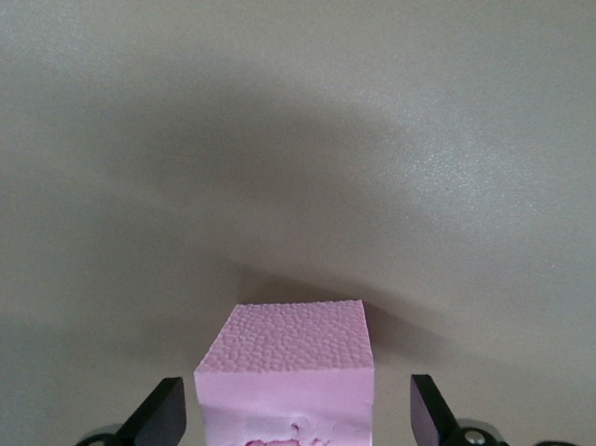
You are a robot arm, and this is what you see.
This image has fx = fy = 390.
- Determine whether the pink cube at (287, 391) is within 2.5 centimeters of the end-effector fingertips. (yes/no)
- No.
